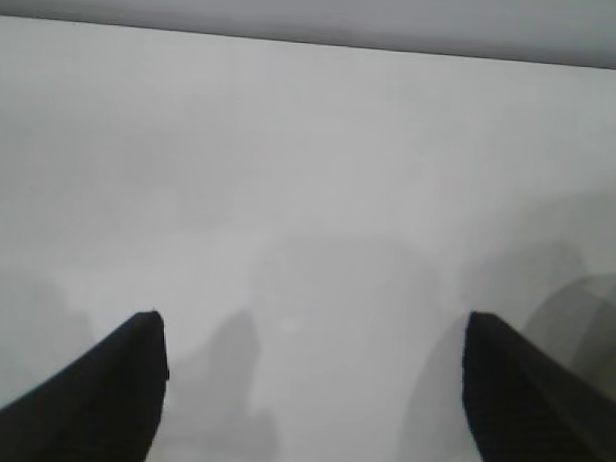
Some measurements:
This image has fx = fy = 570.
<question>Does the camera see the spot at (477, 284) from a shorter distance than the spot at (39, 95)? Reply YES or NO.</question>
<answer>NO</answer>
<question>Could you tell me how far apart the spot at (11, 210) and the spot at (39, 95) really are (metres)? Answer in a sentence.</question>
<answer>The spot at (39, 95) lies at a distance from the spot at (11, 210) of about 0.054 m.</answer>
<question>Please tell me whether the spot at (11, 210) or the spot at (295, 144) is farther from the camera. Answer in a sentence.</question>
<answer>In terms of distance to the camera, between the spot at (11, 210) and the spot at (295, 144) the larger belongs to the spot at (295, 144).</answer>
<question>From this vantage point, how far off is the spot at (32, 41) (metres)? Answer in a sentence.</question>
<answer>The spot at (32, 41) sits 0.258 m from the camera.</answer>
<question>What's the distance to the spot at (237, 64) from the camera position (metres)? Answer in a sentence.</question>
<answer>The spot at (237, 64) sits 0.297 m from the camera.</answer>
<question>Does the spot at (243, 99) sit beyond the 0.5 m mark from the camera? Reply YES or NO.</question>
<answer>NO</answer>
